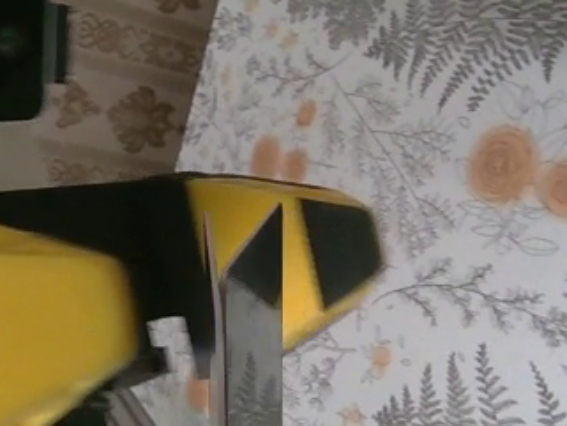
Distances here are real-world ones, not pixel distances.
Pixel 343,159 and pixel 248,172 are 0.116 m apart.
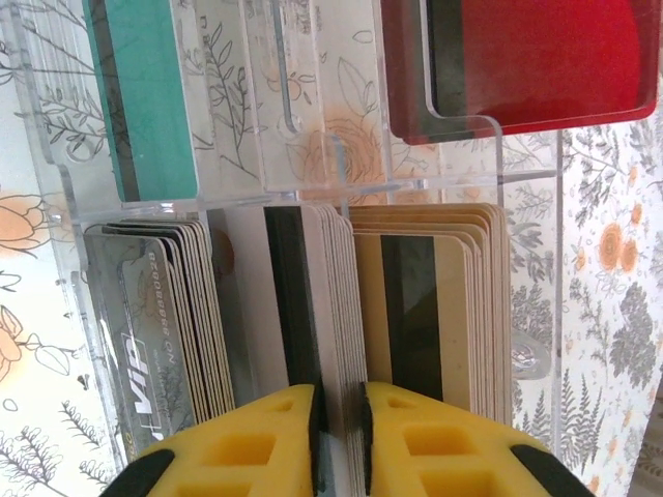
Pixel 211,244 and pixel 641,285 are 0.439 m apart.
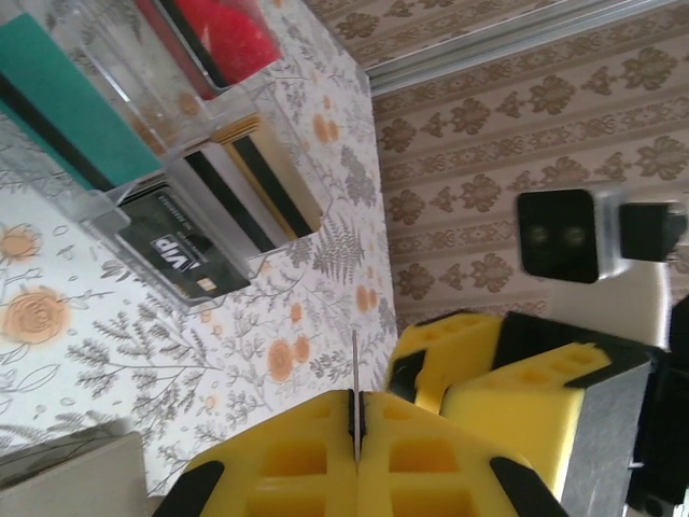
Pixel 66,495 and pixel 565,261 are 0.262 m apart.
